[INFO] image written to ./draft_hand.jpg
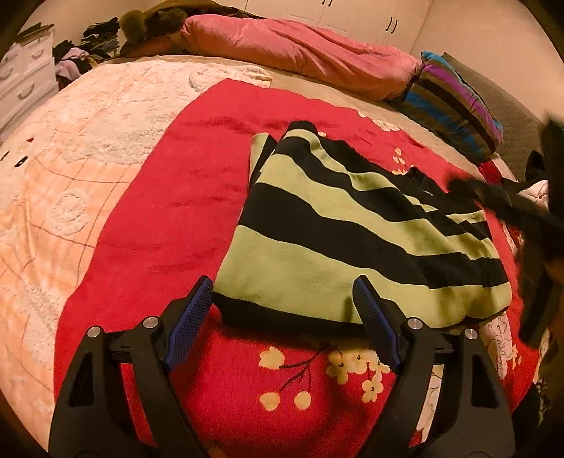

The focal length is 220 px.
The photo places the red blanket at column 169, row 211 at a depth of 6.7 inches.
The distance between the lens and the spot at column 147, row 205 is 6.6 inches.
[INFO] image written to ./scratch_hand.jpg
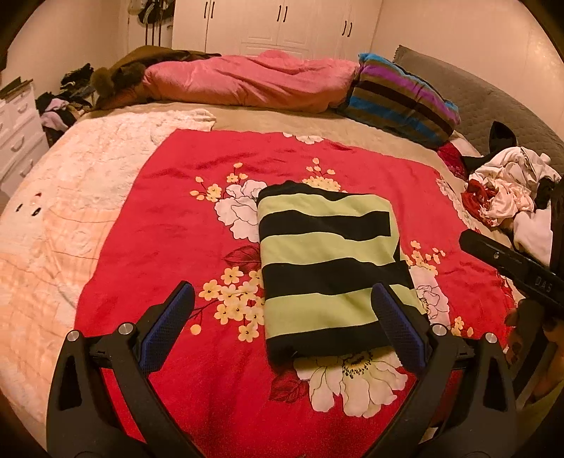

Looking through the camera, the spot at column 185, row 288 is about 4.0 inches away.
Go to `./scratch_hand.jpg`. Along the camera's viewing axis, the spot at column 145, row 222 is 11.9 inches out.
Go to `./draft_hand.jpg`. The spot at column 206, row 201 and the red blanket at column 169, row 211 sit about 1.4 inches from each other.
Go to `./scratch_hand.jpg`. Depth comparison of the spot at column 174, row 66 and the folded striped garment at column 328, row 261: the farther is the spot at column 174, row 66.
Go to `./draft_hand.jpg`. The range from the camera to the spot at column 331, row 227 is 6.1 inches.
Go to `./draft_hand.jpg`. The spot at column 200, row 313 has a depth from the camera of 3.7 inches.
